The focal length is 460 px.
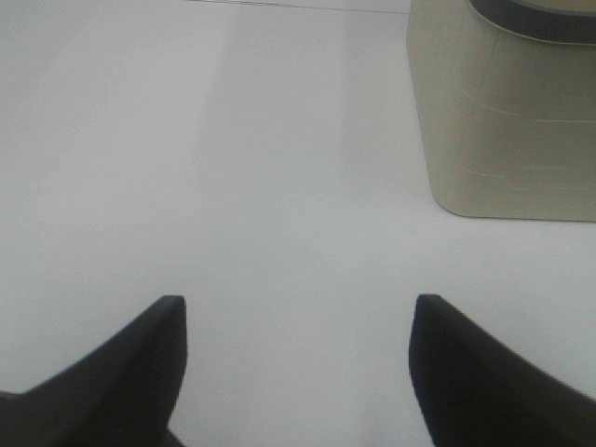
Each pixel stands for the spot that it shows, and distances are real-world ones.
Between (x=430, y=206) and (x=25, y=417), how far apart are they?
41.0cm

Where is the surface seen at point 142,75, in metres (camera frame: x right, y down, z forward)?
(-0.186, -0.157, 0.560)

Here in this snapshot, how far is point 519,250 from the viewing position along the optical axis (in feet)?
1.346

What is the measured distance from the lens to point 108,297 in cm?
38.0

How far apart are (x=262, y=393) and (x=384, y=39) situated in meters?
0.469

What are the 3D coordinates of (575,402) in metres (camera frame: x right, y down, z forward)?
(0.043, 0.030, 0.072)

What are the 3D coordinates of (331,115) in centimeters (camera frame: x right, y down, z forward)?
(3.8, -10.3, 51.9)

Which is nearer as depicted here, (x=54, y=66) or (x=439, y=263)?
(x=439, y=263)

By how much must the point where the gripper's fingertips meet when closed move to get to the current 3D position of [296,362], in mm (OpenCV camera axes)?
(-1, 84, 227)

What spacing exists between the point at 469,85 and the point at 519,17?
0.204 feet

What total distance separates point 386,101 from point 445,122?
0.520 ft

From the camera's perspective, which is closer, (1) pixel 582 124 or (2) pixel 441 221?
(1) pixel 582 124

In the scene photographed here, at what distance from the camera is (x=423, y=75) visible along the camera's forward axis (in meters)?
0.481

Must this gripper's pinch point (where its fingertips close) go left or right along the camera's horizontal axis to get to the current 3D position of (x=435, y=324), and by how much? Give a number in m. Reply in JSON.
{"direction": "right", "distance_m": 0.030}

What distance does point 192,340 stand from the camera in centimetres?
35.8

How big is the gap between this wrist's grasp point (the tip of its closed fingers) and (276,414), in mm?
235

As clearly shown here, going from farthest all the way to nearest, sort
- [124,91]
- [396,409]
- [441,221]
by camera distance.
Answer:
[124,91] > [441,221] > [396,409]

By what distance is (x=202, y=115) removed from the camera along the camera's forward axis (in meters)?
0.516

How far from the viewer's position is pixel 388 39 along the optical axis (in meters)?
0.612

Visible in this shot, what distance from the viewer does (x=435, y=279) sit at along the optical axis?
0.392 metres

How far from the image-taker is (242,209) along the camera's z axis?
17.17 inches

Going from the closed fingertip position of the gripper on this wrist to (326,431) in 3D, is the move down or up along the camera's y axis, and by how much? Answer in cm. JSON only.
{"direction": "down", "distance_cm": 12.1}

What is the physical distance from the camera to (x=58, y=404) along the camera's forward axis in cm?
7.0

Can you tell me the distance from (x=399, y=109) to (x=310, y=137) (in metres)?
0.112

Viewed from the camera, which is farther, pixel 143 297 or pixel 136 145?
pixel 136 145

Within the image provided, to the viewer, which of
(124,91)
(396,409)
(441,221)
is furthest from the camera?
(124,91)

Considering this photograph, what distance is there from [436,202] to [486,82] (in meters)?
0.144
